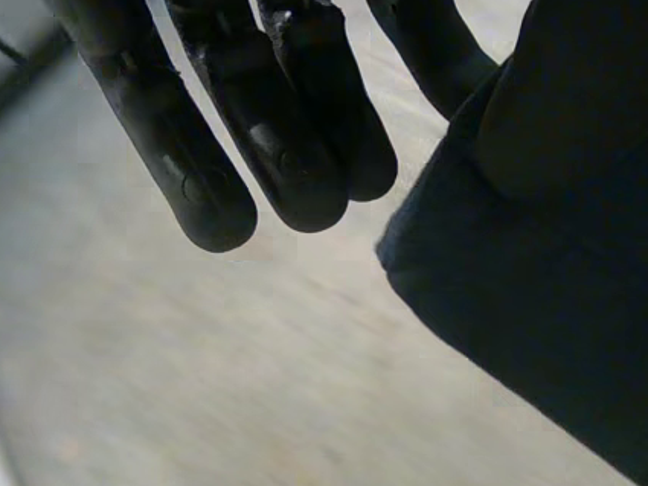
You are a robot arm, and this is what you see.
The surface at 188,346 lies at roughly 746 millimeters from the camera.
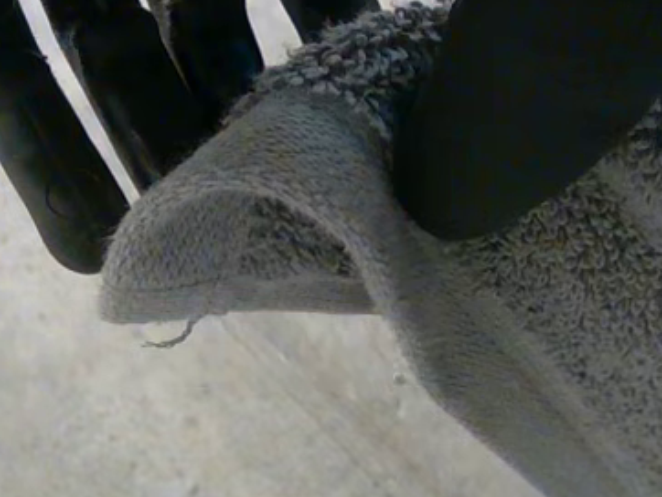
The surface at 128,466 lies at roughly 637 millimeters from the camera.
